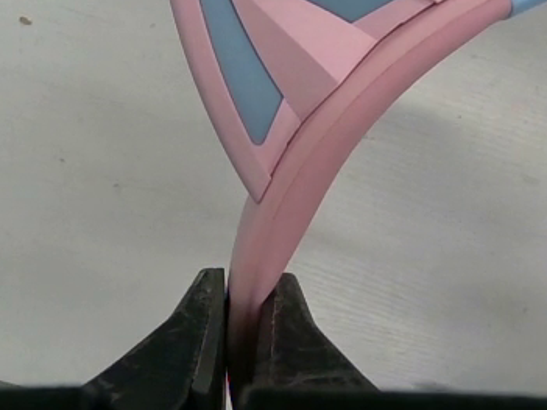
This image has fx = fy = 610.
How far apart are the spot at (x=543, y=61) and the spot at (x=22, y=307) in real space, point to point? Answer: 33.5 cm
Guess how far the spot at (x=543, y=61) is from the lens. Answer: 35.1 cm
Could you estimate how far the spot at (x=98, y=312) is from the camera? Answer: 36.0 cm
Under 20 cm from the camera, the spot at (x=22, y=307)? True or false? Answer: False
